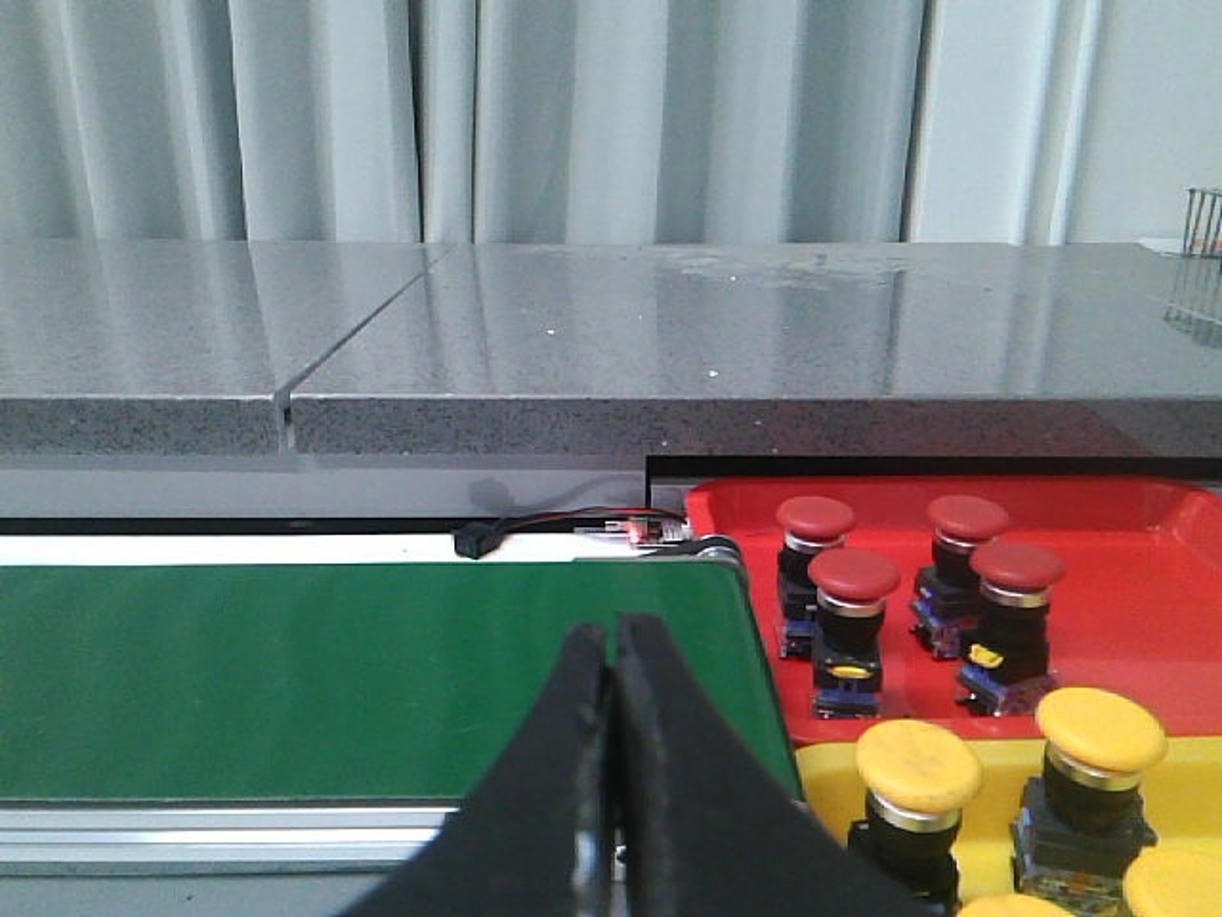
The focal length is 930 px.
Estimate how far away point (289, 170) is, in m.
1.15
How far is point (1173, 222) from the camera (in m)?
1.12
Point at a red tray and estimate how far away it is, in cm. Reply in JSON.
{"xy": [1135, 621], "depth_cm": 50.7}
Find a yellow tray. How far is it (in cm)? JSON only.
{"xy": [1180, 791], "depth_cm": 35.7}
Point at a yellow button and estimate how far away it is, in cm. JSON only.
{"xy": [919, 765], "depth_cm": 28.5}
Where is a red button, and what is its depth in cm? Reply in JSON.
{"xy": [854, 574], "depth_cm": 40.1}
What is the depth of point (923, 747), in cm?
29.2
